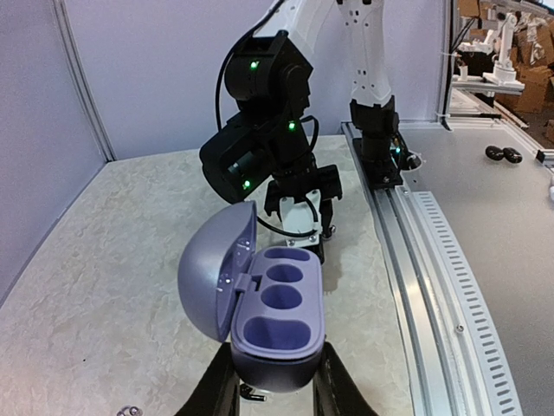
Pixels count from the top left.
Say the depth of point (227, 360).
83 millimeters
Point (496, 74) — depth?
944 millimeters
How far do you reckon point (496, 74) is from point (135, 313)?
1480 millimeters
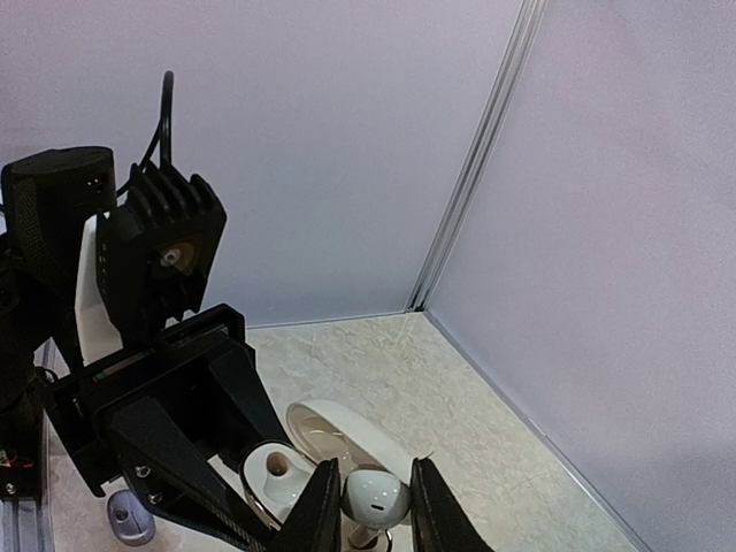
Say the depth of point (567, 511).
466 millimeters
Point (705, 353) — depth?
398 millimeters
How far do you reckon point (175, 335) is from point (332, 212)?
518 millimeters
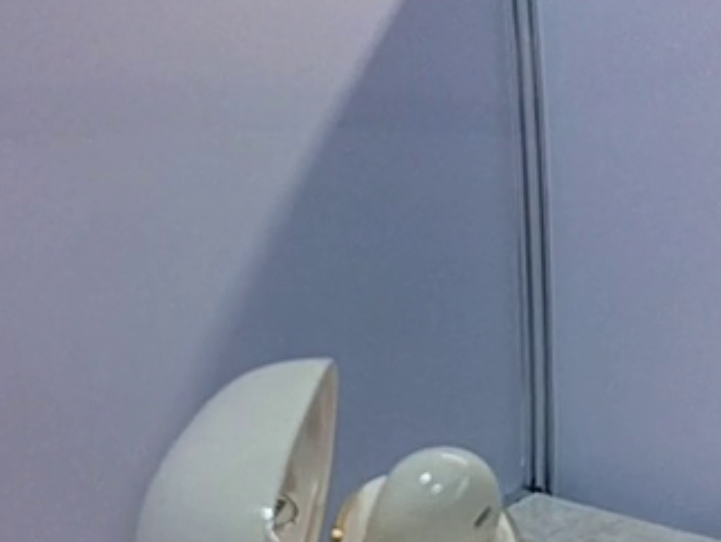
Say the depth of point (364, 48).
809 millimeters
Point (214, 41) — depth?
687 millimeters
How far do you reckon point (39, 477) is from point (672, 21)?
828 millimeters
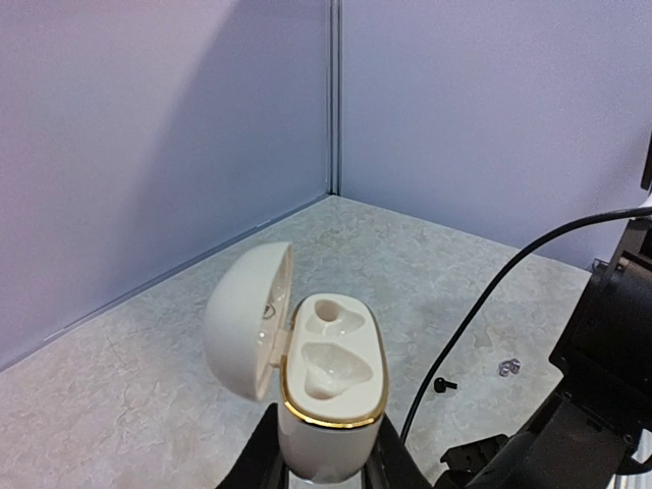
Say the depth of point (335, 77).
862 millimeters
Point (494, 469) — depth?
115 millimeters
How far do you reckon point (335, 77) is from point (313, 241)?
464 millimeters
